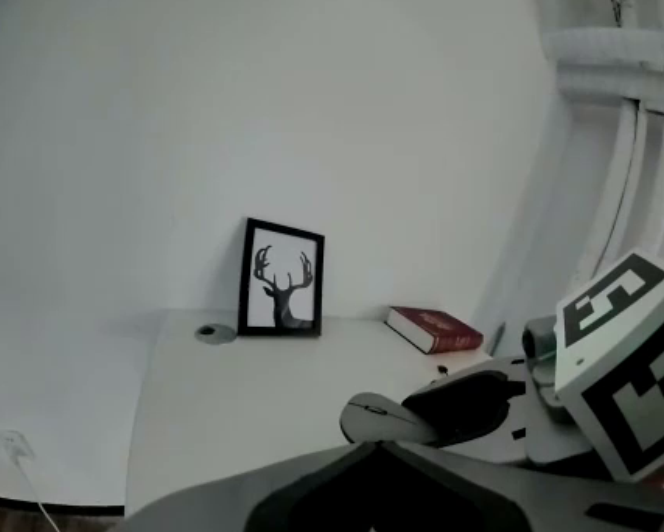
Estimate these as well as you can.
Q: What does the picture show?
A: A white desk holds a black-framed deer picture, a red book and a grey mouse, with gripper parts and a black-and-white marker block in the foreground.
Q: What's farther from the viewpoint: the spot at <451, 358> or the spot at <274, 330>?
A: the spot at <451, 358>
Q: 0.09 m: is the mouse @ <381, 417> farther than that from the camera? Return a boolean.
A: true
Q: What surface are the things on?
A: A white desk against a wall
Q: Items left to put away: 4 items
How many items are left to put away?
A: There are 4 items left to put away.
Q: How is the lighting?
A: Dim and greyish
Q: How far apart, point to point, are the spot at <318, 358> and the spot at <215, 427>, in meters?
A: ~0.199 m
